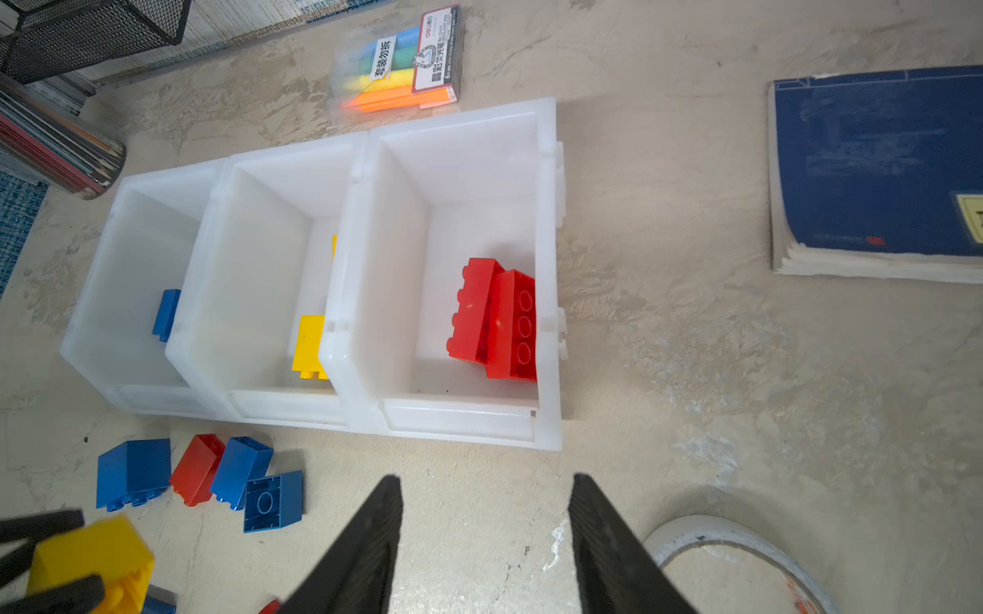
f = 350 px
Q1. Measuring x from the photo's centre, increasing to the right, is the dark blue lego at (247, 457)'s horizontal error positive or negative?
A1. negative

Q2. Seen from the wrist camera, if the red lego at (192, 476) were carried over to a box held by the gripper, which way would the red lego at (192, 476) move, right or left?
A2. right

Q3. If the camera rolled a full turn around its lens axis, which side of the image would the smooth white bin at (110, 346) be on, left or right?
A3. left

